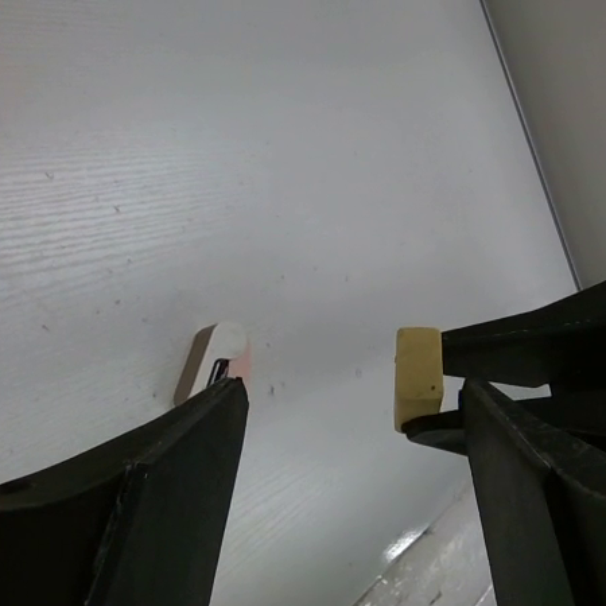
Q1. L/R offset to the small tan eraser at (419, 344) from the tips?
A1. Right: 19 mm

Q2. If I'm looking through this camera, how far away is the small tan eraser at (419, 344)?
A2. 154 mm

